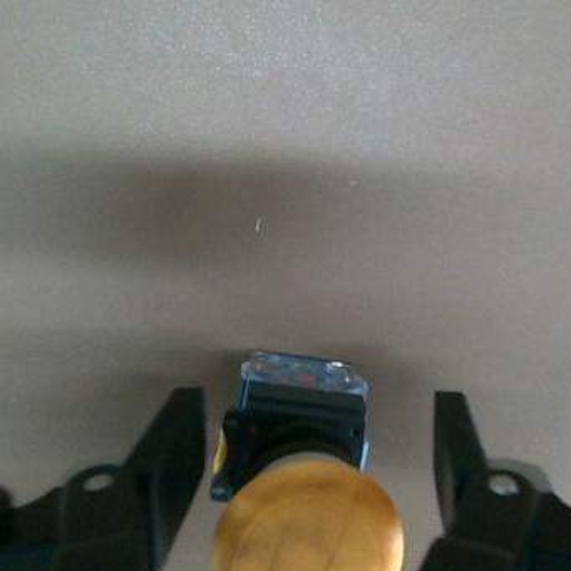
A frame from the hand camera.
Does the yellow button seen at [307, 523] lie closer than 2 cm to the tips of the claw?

No.

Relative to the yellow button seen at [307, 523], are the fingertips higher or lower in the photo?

Higher.

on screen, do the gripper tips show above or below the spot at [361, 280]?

Below.

